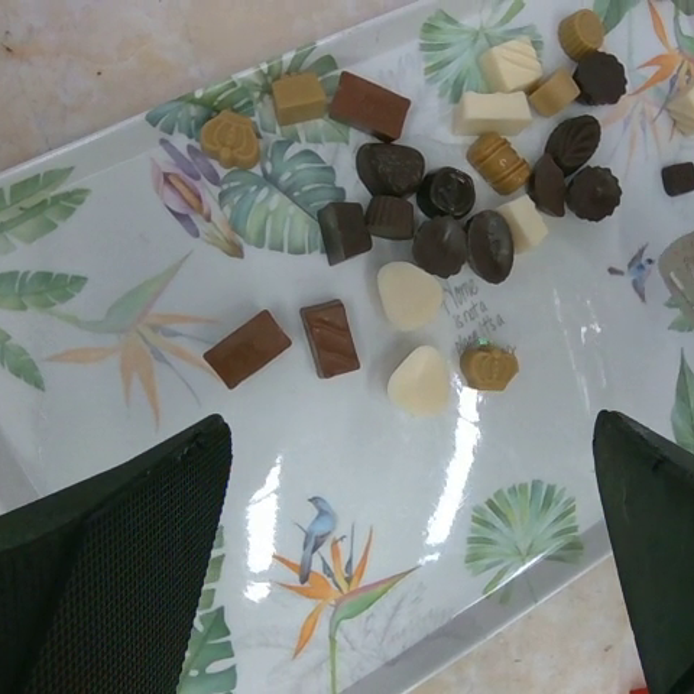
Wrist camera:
### Is less or more of the leaf-printed tray at (71,275) found on the photo's right half than on its left half?
A: more
B: less
B: less

### If this image were projected onto a see-through screen, is the leaf-printed tray at (71,275) on the right or left for viewers on the projector's side?
A: right
B: left
B: left

